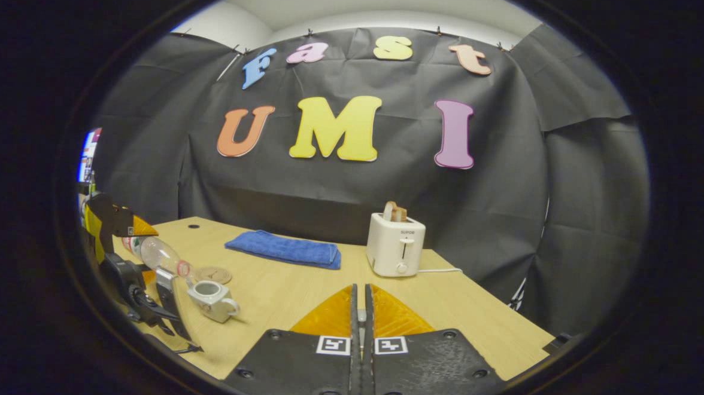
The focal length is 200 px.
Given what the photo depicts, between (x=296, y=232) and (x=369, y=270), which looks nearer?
(x=369, y=270)

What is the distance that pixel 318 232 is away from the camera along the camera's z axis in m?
0.747

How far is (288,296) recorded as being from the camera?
1.072ft

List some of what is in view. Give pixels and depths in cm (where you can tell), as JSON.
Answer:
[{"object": "teapot", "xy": [213, 298]}, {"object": "bottle", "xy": [158, 253]}, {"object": "table", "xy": [469, 316], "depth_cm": 25.1}, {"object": "coaster", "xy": [213, 275], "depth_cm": 32.0}, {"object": "white toaster", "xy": [396, 244], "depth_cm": 45.2}, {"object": "folded blue towel", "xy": [284, 249], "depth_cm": 54.5}]

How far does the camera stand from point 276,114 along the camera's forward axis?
0.781 meters

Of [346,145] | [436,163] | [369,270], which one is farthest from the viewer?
[346,145]

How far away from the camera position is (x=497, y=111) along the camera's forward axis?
55.2 cm

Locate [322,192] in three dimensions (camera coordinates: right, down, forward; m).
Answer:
(-0.111, -0.021, 0.728)

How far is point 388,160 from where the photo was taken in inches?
27.08

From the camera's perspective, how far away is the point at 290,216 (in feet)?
2.450

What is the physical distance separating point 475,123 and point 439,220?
0.466 meters

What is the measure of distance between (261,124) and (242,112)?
203mm

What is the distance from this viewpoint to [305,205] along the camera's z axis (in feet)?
2.408

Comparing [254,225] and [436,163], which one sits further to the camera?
[254,225]

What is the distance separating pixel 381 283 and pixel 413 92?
2.649 ft

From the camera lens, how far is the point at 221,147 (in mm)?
810

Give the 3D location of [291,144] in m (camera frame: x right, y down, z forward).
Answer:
(-0.256, -0.255, 0.757)

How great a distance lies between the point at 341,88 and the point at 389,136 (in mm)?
354
